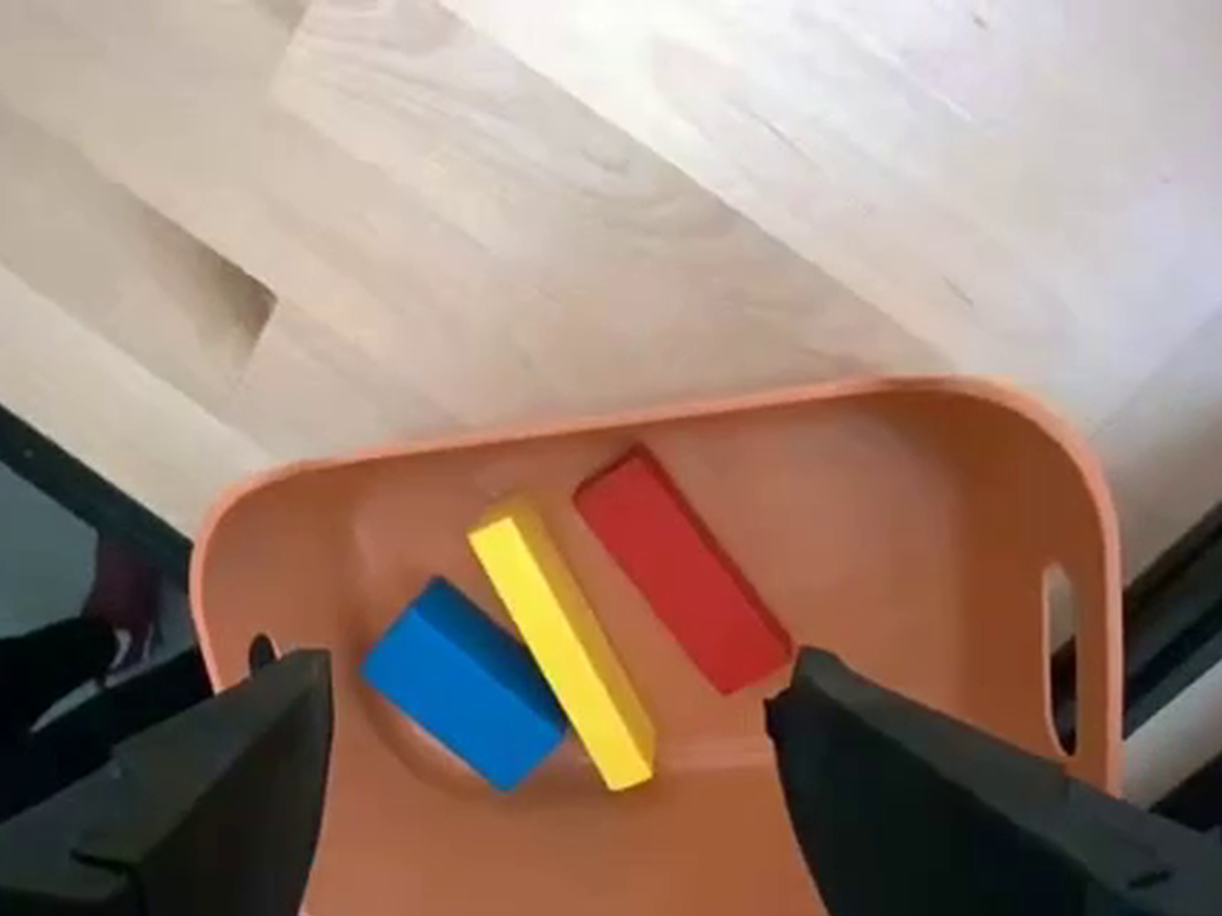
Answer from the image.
After rotating the image a quarter turn to the left, would the long blue block at pixel 465,682 sit below or above the long red block at pixel 679,568? Answer in JSON.
Answer:
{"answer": "below"}
If this photo were printed on thin paper and viewed through the back against a light, would the long blue block at pixel 465,682 appear to the left or right of the long red block at pixel 679,568? Answer in JSON.
Answer:
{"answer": "right"}
